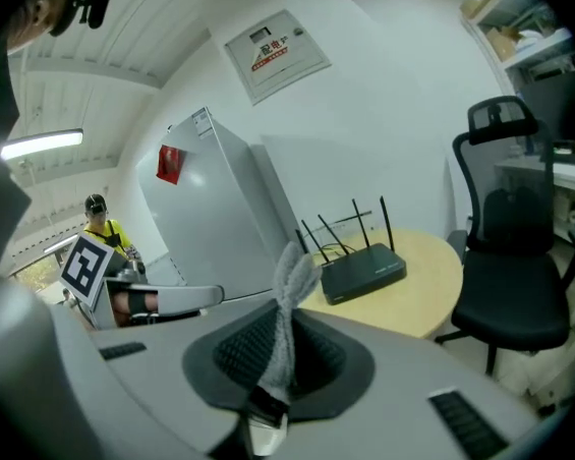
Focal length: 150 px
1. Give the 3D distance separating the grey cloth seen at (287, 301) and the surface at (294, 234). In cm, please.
103.8 centimetres.
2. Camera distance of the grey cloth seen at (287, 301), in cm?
10.1 centimetres.
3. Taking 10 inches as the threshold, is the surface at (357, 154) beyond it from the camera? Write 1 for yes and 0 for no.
1
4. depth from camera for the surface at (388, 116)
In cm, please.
57.9 centimetres.
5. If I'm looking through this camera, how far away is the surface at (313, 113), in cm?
67.0 centimetres.
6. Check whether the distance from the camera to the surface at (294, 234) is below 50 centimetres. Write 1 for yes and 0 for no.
0
